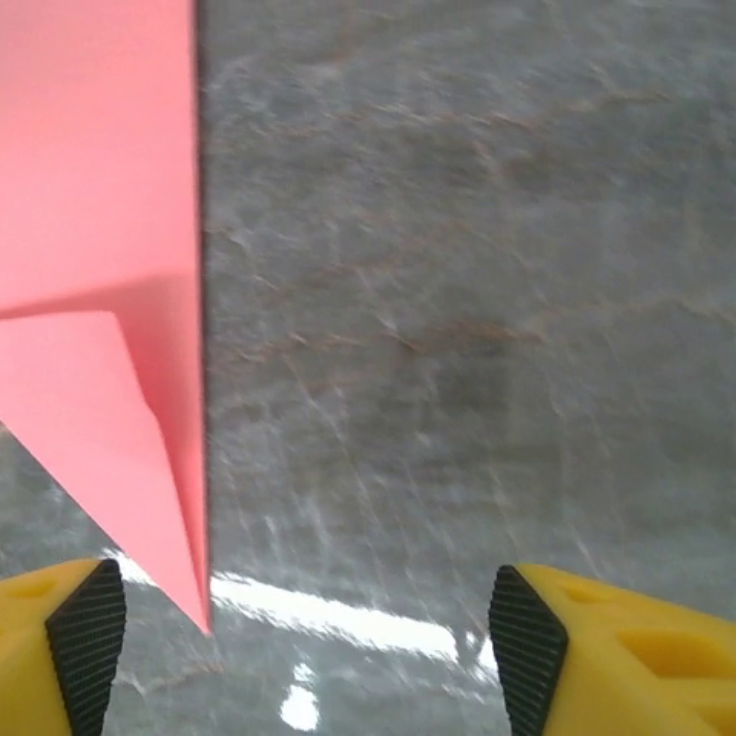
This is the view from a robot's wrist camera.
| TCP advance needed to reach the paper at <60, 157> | 12.2 centimetres. |
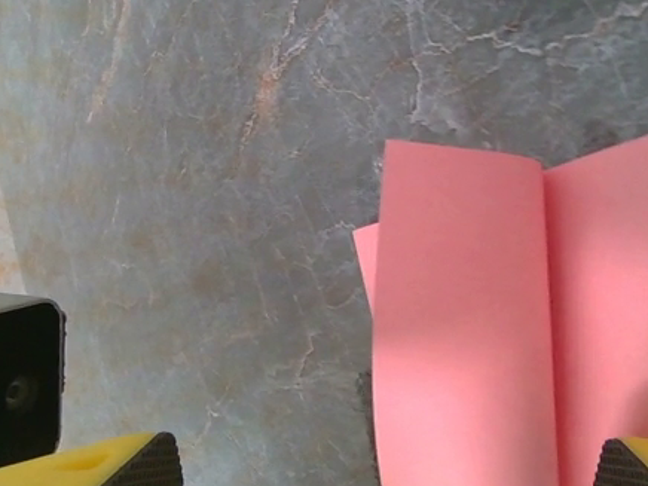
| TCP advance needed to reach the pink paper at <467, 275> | 1.2 centimetres. |
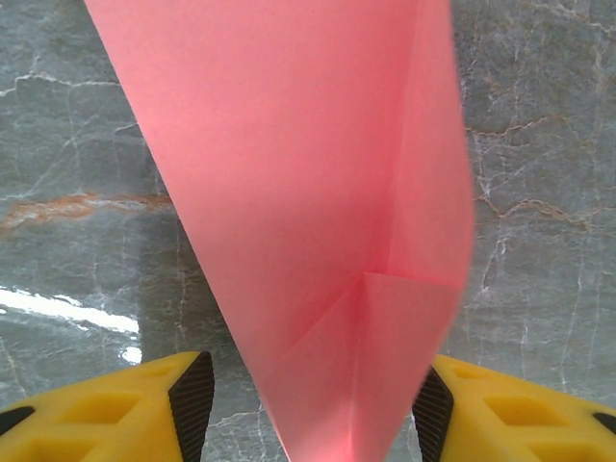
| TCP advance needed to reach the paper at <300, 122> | 3.1 centimetres. |
